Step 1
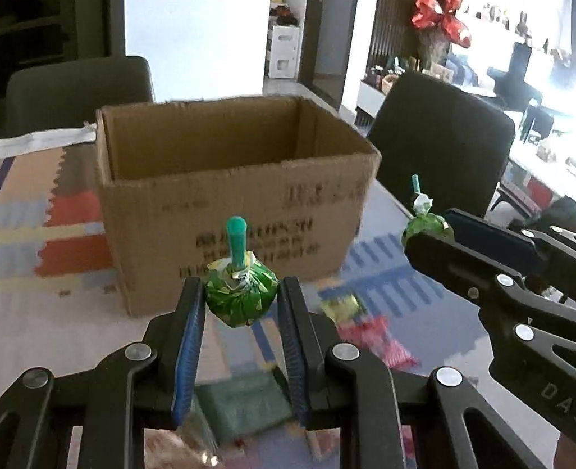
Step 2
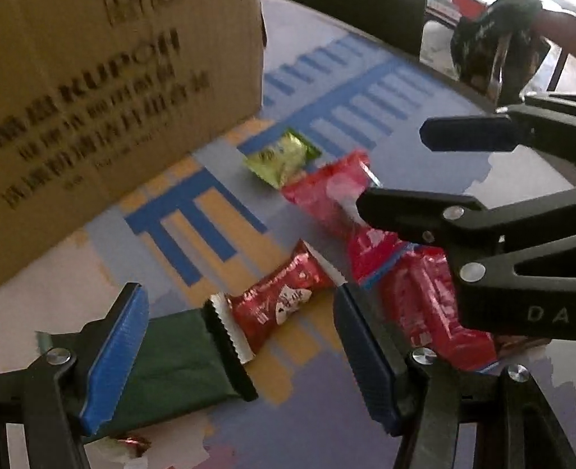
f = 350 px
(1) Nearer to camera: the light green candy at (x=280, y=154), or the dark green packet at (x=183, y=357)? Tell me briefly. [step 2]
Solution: The dark green packet is nearer.
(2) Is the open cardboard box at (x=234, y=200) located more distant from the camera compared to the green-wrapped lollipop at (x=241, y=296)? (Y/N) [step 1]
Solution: Y
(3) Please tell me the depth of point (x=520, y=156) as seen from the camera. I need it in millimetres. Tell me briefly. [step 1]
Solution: It's 1790 millimetres away.
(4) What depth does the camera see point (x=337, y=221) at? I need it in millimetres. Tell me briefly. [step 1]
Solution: Roughly 311 millimetres from the viewpoint.
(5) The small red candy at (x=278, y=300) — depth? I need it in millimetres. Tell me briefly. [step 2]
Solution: Estimated at 152 millimetres.
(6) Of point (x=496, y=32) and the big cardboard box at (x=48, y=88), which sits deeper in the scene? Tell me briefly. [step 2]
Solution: That would be point (x=496, y=32).
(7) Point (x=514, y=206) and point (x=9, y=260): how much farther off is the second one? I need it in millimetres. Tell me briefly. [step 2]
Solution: Estimated 63 millimetres.
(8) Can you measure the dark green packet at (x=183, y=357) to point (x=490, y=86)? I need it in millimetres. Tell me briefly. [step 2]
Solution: About 427 millimetres, straight-line.
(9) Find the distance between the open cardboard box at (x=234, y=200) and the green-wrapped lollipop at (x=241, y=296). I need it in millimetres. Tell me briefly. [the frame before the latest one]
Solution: 143 millimetres or so.
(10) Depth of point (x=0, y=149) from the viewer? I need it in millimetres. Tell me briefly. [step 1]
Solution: 471 millimetres.
